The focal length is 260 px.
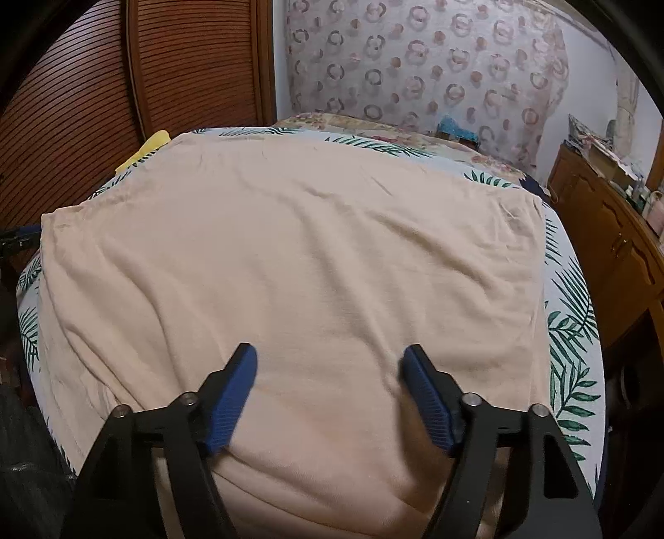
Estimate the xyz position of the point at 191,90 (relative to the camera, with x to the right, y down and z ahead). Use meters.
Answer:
(-0.566, -0.778, 0.701)

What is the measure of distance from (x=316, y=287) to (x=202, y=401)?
3.81 inches

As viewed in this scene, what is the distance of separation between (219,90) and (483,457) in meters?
1.317

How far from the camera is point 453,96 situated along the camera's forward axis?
1.377 meters

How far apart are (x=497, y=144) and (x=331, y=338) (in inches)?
83.83

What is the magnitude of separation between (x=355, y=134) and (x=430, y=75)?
1.006m

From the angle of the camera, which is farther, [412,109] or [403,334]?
[412,109]

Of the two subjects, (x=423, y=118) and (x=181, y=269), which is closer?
(x=181, y=269)

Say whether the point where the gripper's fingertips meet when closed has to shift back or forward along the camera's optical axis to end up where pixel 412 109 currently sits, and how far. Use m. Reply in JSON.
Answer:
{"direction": "forward", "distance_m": 1.465}

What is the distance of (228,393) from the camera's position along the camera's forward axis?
84 millimetres

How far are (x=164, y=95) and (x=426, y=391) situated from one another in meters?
1.110

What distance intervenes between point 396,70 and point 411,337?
2108mm

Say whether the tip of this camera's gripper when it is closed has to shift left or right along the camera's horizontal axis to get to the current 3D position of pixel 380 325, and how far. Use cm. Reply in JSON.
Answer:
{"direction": "right", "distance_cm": 2.6}

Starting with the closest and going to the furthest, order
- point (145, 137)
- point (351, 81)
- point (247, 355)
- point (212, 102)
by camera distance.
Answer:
1. point (247, 355)
2. point (145, 137)
3. point (212, 102)
4. point (351, 81)

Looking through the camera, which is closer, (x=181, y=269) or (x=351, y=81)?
(x=181, y=269)

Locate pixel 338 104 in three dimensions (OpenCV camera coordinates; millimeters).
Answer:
(54, -1486, 1778)

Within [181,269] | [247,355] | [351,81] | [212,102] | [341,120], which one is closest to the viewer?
[247,355]

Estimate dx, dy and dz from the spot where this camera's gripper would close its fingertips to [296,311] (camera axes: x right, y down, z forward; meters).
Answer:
(-0.021, -0.020, 0.017)

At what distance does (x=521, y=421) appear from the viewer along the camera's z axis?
0.200 ft

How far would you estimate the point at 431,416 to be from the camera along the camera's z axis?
82 mm

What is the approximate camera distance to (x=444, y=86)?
53.26 inches

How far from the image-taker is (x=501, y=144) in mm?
1434

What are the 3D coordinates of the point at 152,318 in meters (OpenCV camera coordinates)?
(-0.117, 0.024, 0.137)

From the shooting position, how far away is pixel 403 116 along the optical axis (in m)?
1.661

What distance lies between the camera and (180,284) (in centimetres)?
15.6

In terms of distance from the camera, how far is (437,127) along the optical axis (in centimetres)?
161.4

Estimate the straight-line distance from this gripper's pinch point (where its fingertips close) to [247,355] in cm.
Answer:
4.4
